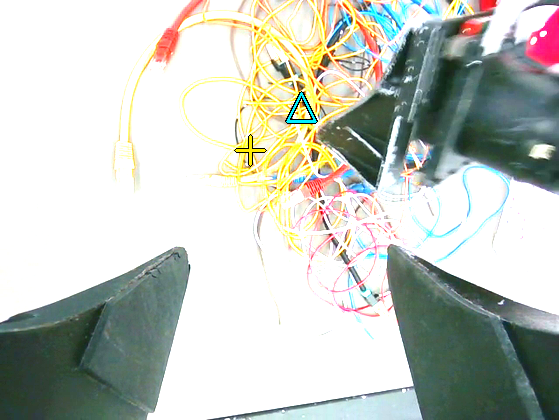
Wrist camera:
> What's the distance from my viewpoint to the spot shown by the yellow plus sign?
32.7 centimeters
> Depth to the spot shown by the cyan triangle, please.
33.9 centimeters
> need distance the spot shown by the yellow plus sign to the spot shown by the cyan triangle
6.9 centimeters
